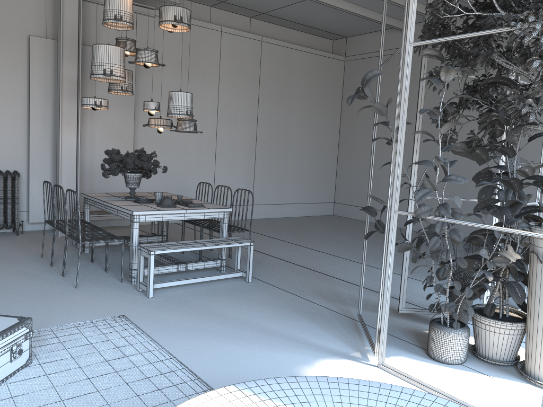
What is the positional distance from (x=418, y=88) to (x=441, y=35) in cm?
634

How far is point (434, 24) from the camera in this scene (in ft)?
12.6

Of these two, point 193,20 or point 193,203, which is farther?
point 193,20

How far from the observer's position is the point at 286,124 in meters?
10.5

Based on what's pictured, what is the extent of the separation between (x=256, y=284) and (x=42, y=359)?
2500 mm

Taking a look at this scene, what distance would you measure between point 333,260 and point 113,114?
4424 mm

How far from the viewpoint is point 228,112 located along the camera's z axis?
9543 mm

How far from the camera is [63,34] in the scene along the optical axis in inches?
272

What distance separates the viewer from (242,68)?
31.5 feet

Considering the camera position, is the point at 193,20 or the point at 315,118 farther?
the point at 315,118

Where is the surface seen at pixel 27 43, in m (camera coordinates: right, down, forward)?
(-3.73, -2.45, 7.18)

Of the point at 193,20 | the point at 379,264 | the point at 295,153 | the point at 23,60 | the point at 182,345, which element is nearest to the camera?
the point at 182,345

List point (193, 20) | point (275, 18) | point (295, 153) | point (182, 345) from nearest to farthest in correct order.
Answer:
point (182, 345), point (193, 20), point (275, 18), point (295, 153)

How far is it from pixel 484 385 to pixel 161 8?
5.33m

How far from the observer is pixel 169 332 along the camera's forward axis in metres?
3.78

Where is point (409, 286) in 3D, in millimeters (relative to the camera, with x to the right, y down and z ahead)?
(1640, 985, 5583)

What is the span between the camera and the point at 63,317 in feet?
13.0

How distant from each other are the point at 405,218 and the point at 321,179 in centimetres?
229

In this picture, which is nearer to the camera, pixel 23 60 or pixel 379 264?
pixel 379 264

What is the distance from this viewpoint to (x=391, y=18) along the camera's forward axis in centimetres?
949

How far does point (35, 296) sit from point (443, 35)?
4300 millimetres

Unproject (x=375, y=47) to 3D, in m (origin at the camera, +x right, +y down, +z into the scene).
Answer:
(2.35, -3.54, 10.66)

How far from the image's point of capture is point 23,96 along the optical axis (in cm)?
723
